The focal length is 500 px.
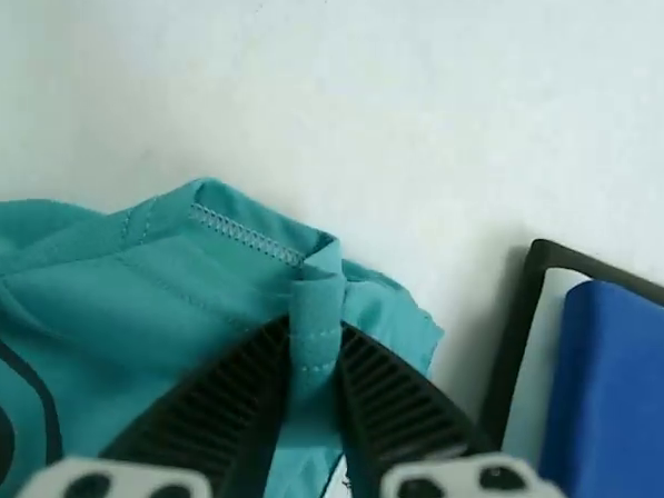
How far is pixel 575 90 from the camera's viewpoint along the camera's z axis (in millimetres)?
197

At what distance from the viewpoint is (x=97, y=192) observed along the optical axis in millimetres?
175

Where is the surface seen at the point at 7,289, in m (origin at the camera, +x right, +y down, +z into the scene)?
(-0.086, 0.011, 0.135)

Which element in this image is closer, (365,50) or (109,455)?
(109,455)

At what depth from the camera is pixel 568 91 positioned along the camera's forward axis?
0.644ft

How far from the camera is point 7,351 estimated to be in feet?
0.454

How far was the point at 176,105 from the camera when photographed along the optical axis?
0.181 m

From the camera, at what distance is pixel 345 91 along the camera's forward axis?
0.188 meters

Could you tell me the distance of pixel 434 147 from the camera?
7.42 inches

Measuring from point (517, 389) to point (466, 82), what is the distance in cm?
11.4

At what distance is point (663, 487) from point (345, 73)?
6.49 inches

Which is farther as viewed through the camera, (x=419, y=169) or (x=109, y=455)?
(x=419, y=169)

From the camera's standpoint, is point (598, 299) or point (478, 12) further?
point (478, 12)

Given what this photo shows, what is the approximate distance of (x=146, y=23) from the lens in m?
0.184

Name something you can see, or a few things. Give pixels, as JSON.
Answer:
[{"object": "teal shirt", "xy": [152, 277]}]

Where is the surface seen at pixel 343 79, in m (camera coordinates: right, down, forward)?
(0.004, -0.063, 0.189)

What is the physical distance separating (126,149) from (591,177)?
173 millimetres

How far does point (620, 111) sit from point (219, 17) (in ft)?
0.519
